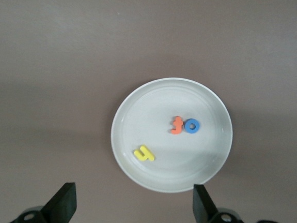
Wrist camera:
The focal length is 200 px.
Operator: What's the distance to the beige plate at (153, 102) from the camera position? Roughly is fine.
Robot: 34 cm.
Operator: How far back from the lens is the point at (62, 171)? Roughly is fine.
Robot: 38 cm.
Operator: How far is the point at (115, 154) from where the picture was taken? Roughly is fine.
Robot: 34 cm.
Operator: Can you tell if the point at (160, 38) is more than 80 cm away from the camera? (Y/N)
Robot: N.
